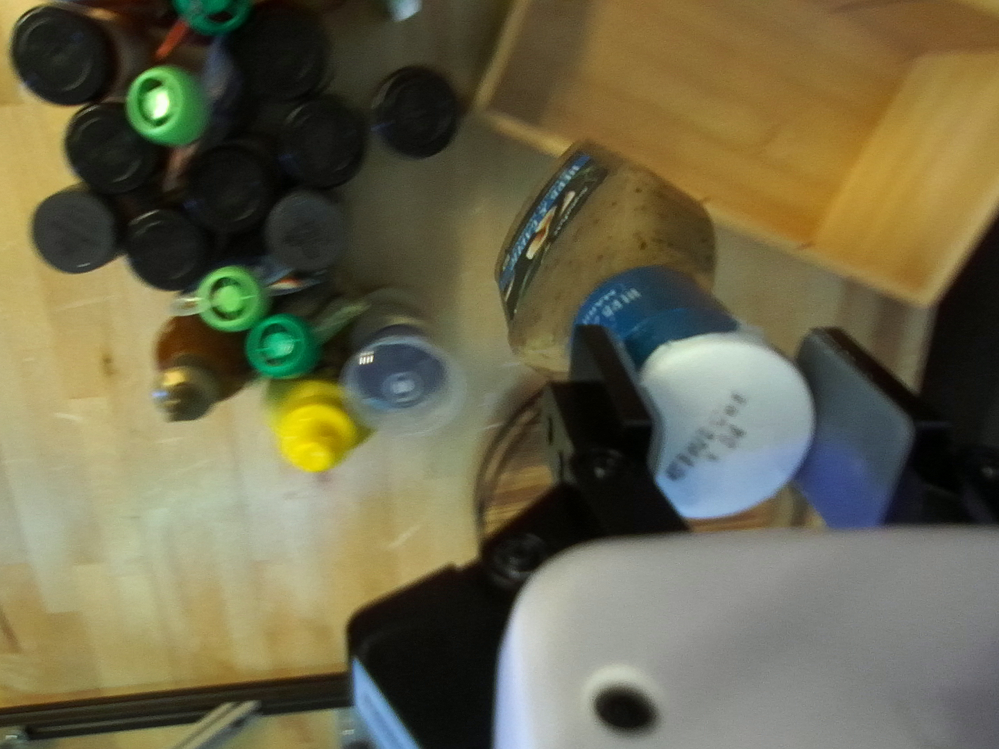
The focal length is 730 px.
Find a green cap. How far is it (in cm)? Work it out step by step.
Location: (164, 100)
Edges: (127, 95), (208, 115)
Span in pixels = √((208 - 127)² + (115 - 95)²) = 83 px
Physical span ≈ 3.5 cm
Distance from the camera = focal length × physical span / span in pixels = 730 × 3.5 / 83 = 30.8 cm
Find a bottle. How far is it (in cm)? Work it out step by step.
Location: (317, 430)
Edges: (277, 441), (342, 397)
Span in pixels = √((342 - 277)² + (441 - 397)²) = 78 px
Physical span ≈ 4.2 cm
Distance from the camera = focal length × physical span / span in pixels = 730 × 4.2 / 78 = 39.3 cm
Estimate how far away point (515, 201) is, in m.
0.491
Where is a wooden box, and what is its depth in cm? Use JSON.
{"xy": [844, 118], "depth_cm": 47.5}
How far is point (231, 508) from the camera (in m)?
0.562
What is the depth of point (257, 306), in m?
0.351
